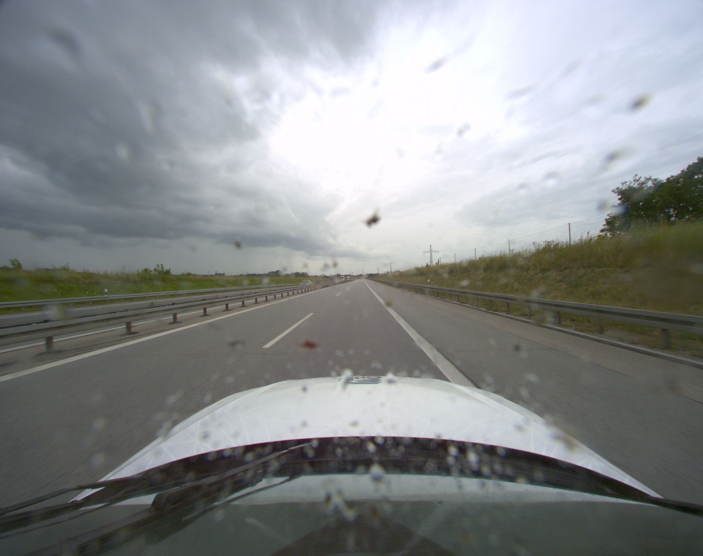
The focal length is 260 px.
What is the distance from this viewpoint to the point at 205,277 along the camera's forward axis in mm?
41939

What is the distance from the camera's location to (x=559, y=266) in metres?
11.8

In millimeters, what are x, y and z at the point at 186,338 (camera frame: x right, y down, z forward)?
(-4521, 1635, 7001)

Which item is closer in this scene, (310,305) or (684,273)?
(684,273)

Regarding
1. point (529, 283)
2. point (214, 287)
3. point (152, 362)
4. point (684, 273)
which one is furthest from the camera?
point (214, 287)

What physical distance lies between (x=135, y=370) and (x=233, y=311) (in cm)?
915

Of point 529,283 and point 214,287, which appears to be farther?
point 214,287

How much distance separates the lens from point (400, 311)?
1206 cm

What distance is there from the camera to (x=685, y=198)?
29.7 meters

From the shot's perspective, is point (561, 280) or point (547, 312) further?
point (561, 280)

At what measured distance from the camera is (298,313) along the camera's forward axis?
467 inches

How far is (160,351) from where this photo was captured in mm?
5725

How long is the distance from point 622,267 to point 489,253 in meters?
12.9

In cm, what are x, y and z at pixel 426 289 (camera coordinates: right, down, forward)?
(668, 120, 2504)

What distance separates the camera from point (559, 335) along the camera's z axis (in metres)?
6.60

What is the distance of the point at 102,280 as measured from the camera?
81.4 feet

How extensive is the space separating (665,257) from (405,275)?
44890 mm

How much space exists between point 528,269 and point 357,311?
371 inches

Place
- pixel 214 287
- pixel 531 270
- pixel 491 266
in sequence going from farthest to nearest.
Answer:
pixel 214 287 → pixel 491 266 → pixel 531 270

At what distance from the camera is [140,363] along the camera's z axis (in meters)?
4.90

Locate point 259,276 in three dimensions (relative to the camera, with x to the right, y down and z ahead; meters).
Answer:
(-23.54, 0.10, 63.59)

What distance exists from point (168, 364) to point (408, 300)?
14.6 metres

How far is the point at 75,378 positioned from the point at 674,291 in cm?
1273
